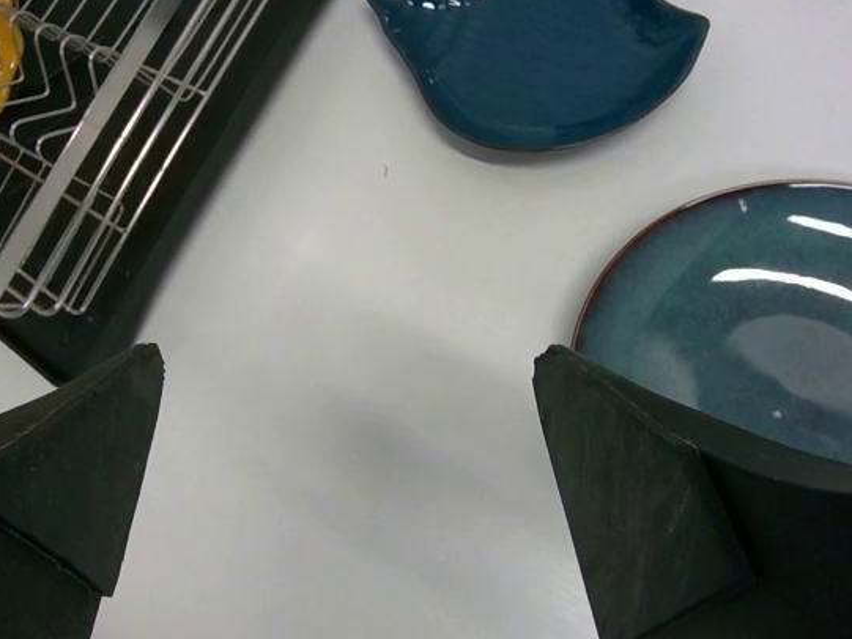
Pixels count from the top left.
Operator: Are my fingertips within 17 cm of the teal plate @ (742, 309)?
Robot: No
